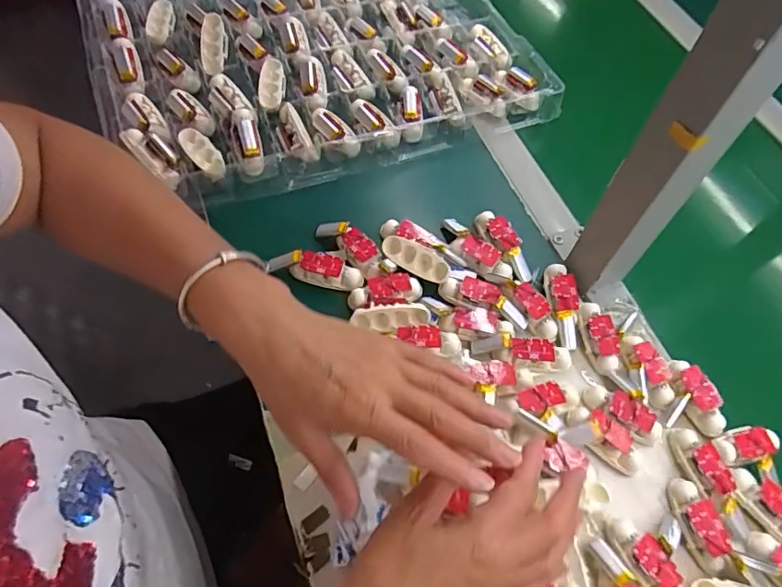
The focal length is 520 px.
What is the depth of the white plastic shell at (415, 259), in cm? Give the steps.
Edges: (381, 244), (449, 273)
Physical span ≈ 6.6 cm
Span in the image = √((449 − 381)² + (273 − 244)²) = 74 px
Distance from the camera = focal length × physical span ÷ span in the image = 520 × 6.6 ÷ 74 = 46.4 cm
